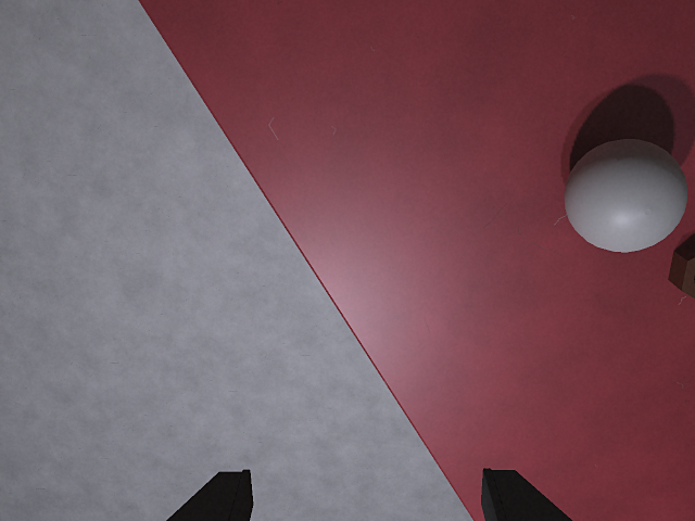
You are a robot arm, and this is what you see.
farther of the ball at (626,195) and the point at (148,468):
the point at (148,468)
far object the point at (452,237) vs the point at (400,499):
the point at (400,499)
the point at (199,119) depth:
1.2 meters
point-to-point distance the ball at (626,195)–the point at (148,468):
1.4 meters
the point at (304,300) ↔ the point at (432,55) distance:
1.0 meters
